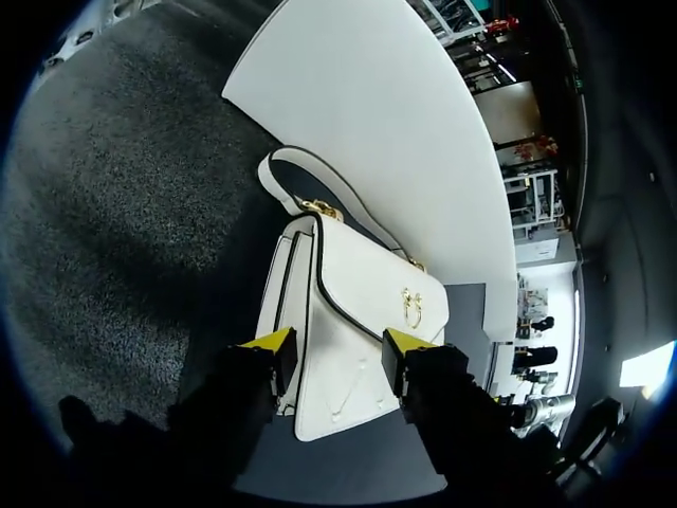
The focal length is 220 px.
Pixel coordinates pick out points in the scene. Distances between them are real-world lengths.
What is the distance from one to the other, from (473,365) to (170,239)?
86.6 cm

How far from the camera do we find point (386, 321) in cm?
14.2

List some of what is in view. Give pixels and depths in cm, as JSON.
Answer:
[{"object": "white handbag", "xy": [355, 339], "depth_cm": 12.2}]

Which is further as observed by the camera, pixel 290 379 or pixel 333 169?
pixel 333 169

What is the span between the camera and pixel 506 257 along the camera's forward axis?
0.674ft

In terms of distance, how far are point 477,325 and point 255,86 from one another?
0.842 metres

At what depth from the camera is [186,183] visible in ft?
0.391

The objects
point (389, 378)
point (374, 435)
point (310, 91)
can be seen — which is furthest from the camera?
point (374, 435)

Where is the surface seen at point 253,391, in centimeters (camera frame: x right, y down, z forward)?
(-2.9, 4.8, 6.2)

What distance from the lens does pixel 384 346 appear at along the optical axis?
107 mm

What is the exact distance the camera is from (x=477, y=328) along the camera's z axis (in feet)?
2.114

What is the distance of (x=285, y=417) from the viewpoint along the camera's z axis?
0.146 meters

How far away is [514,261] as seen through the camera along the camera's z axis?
0.210 metres

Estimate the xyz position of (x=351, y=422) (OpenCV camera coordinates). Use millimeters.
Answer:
(8, 105, 109)

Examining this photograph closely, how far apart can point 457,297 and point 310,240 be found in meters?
0.467

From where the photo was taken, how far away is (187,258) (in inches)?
4.63

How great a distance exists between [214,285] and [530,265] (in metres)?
6.054

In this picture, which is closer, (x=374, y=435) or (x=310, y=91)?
(x=310, y=91)
